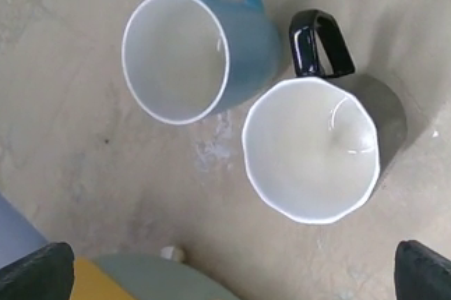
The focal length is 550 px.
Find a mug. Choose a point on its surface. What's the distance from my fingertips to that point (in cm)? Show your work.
Where the fingertips would meet: pixel (232, 252), depth ~ 14.8 cm
Mug: pixel (201, 50), depth ~ 41.2 cm
Forward = object depth - fingertip depth = 41.2 - 14.8 = 26.4 cm
Right of the fingertips ~ -3.8 cm
Down from the fingertips ~ -10.8 cm
Straight-line distance = sqrt(forward**2 + right**2 + down**2) = sqrt(26.4**2 + (-3.8)**2 + (-10.8)**2) = 28.8 cm
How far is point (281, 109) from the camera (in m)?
0.315
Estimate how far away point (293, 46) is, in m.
0.306
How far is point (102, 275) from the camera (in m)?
0.422
